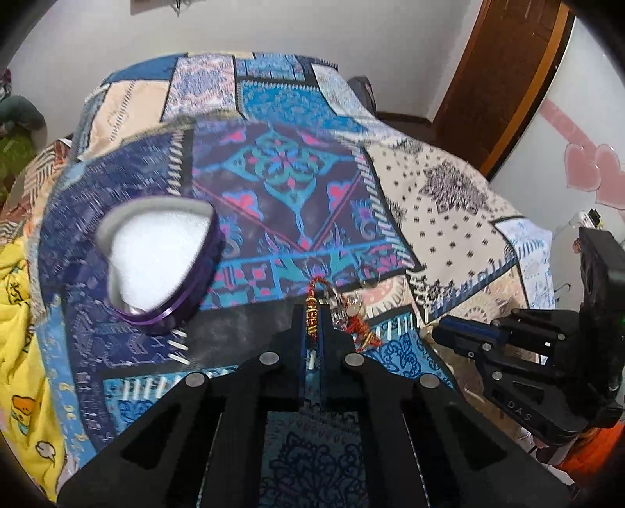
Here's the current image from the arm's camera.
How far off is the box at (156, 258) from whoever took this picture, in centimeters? Somewhere near 13.8 centimeters.
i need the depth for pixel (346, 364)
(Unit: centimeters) Close to 7.3 centimeters.
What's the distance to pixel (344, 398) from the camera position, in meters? The depth is 0.062 meters.
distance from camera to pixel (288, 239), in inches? The depth is 7.9 inches.
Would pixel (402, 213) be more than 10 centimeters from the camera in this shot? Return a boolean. True
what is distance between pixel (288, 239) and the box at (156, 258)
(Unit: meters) About 0.106 meters, straight-line.
